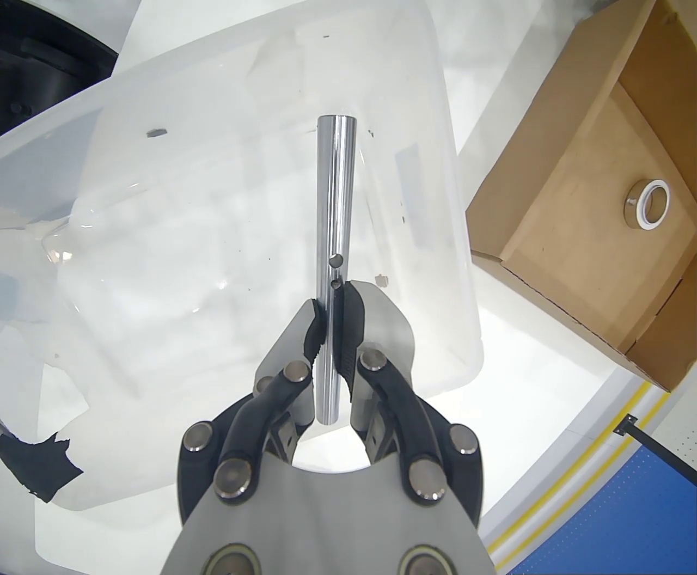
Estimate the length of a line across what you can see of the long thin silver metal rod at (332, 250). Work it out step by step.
Physical size ≈ 14.7 cm
Endpoints: (326, 424), (337, 115)
Apparent size = √((337 - 326)² + (424 - 115)²) = 309 px
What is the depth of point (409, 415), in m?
0.070
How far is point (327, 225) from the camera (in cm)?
11.2
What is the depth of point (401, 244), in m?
0.235
